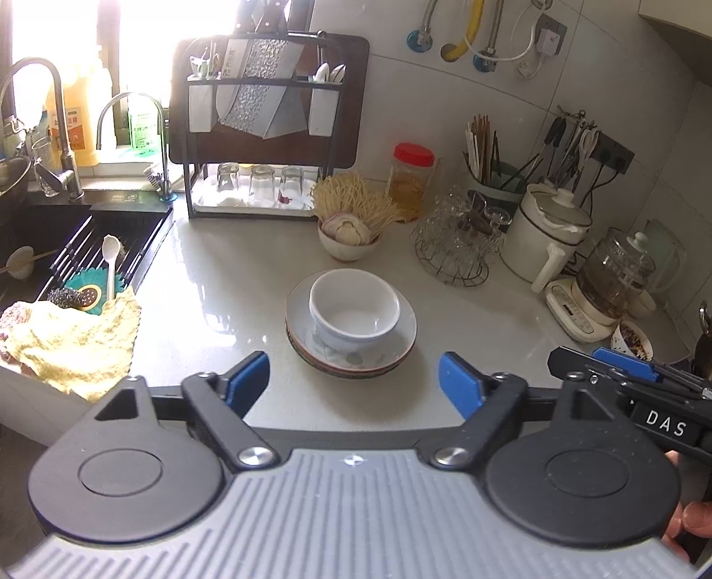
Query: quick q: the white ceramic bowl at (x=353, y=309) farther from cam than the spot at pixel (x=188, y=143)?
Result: No
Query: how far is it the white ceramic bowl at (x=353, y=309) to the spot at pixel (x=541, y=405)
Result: 41 cm
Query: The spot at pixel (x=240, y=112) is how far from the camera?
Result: 52 cm
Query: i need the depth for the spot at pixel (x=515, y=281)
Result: 70 cm
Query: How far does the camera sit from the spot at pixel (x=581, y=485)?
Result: 4 cm
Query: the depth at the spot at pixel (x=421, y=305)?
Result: 58 cm
